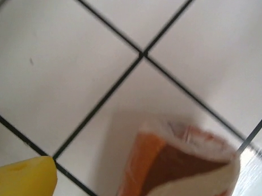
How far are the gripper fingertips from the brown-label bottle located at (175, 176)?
1.0 cm
